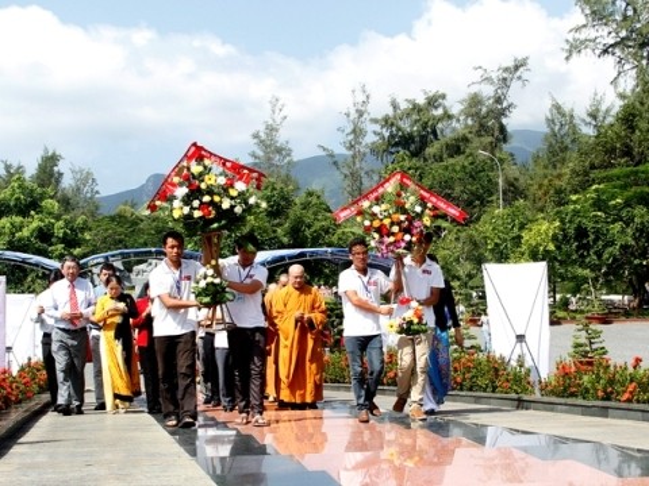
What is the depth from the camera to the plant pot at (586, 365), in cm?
1524.2
